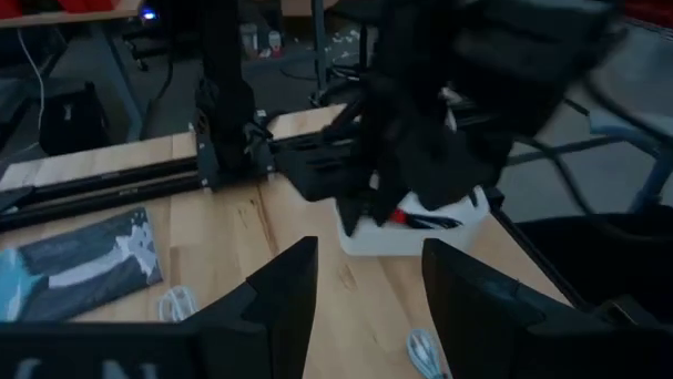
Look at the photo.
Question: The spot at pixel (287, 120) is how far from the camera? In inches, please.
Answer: I'd estimate 30.2 in.

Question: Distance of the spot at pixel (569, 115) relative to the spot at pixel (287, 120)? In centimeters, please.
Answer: Somewhere around 234.9 cm.

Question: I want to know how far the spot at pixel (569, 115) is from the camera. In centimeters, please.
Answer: Maybe 237.7 cm.

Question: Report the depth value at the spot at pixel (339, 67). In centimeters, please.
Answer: Somewhere near 271.1 cm.

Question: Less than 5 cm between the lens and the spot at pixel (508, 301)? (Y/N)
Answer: N

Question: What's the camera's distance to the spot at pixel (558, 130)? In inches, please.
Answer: It's 88.7 in away.

